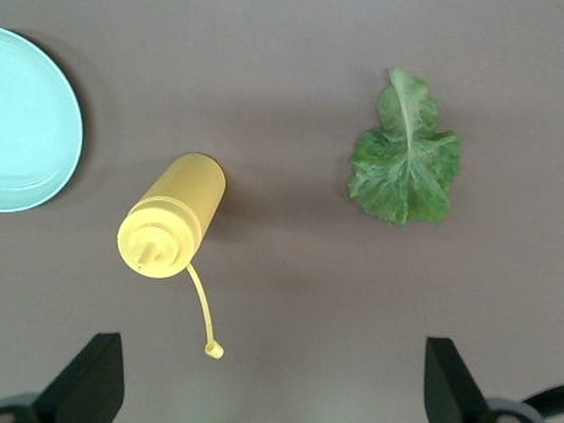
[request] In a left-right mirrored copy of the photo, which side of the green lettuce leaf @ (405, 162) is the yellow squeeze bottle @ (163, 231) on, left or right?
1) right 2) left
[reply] 1
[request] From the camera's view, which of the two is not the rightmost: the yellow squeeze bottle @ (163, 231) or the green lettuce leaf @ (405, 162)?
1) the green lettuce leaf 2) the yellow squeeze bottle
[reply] 2
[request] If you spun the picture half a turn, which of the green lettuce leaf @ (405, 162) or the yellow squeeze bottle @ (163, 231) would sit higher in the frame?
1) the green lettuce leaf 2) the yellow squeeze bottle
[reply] 2
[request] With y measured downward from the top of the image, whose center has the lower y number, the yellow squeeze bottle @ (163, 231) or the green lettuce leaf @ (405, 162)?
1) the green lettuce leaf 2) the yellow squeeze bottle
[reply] 1
